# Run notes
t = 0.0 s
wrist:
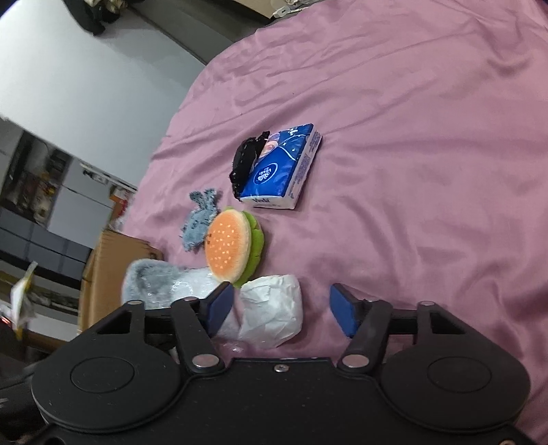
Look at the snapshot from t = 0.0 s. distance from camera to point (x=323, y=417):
1.6 inches
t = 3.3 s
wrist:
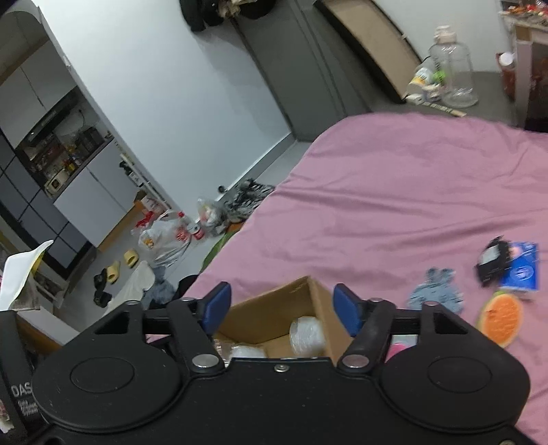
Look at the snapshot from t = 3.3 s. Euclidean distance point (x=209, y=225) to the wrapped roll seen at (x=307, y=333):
44.1 inches
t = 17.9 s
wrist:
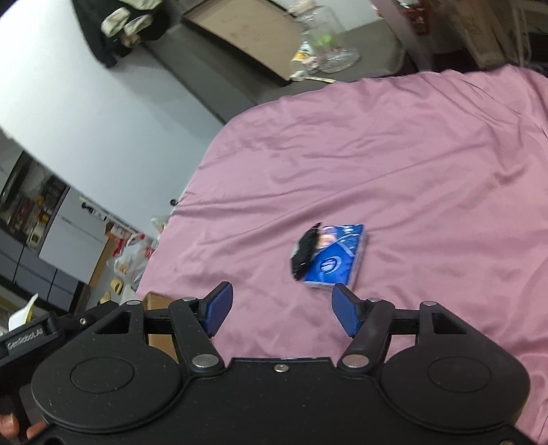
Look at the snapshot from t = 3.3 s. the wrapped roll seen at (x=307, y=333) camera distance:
10.6 inches
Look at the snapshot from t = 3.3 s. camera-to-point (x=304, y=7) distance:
21.2 inches
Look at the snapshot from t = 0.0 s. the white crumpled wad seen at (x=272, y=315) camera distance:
5.2 inches
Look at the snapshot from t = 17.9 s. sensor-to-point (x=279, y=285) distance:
11.9 inches
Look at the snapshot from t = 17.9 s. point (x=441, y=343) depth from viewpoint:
2.2 inches
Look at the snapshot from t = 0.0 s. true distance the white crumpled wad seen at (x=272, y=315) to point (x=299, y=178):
4.0 inches
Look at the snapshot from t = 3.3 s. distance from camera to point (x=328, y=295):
9.8 inches
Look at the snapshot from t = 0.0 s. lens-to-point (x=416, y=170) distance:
5.6 inches
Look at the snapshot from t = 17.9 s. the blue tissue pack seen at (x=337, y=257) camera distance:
9.7 inches
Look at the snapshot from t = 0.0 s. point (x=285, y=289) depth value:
5.3 inches
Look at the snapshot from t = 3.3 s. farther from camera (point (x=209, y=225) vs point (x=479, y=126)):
Point (x=209, y=225)
